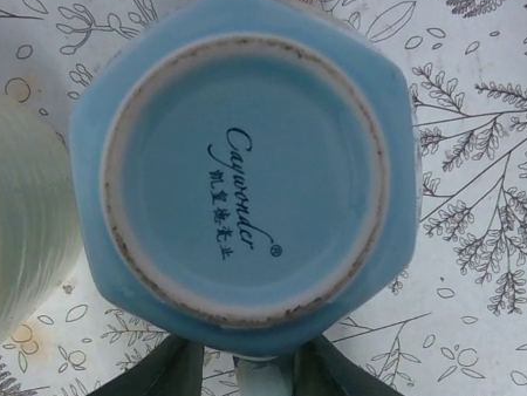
Quick check: width of the light blue mug (millimetres)? A rough figure will do. Leave out the unit.
63
